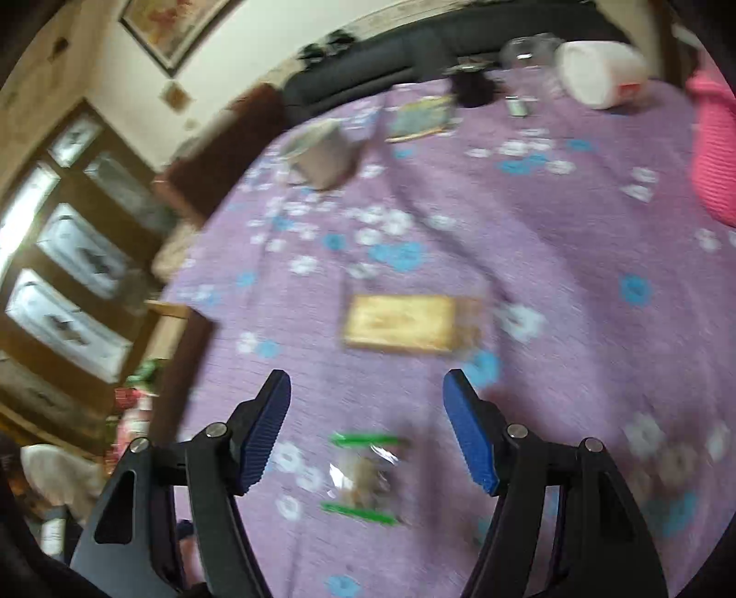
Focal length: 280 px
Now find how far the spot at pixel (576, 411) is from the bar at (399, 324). 107 mm
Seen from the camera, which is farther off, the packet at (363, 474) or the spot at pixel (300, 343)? The spot at pixel (300, 343)
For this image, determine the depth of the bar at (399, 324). 158 mm
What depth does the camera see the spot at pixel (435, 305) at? 154 mm
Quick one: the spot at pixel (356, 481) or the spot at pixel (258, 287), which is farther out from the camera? The spot at pixel (258, 287)
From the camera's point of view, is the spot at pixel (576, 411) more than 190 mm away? No
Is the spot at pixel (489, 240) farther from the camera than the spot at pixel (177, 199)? No
